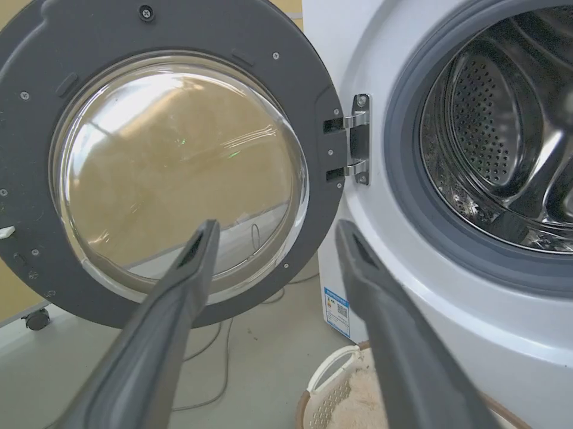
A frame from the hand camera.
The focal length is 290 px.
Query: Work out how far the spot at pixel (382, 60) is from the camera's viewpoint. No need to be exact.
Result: 40 cm.
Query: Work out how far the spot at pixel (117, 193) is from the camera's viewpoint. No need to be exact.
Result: 32 cm.
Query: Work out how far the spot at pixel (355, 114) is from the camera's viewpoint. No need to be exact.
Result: 44 cm.
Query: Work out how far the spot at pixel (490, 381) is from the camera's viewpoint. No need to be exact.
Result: 42 cm.
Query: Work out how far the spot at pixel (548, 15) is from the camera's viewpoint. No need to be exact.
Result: 51 cm.
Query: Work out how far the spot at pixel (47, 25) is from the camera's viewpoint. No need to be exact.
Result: 26 cm.
